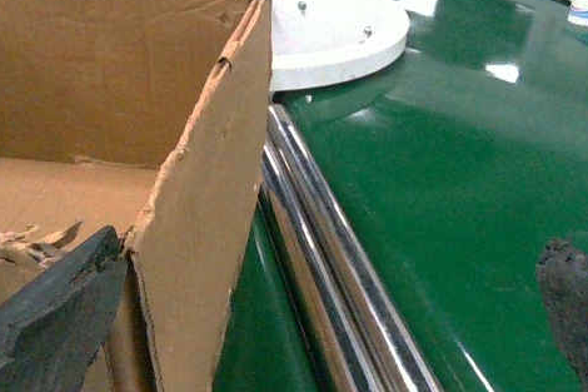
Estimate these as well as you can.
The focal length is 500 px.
**Question:** How far away along the pointing direction is the box seen at (89, 70) from the gripper fingertips?
(a) 329 millimeters
(b) 1467 millimeters
(c) 695 millimeters
**Answer:** a

**Question:** which way to nudge the arm for the box seen at (89, 70), left or right
(a) right
(b) left
**Answer:** b

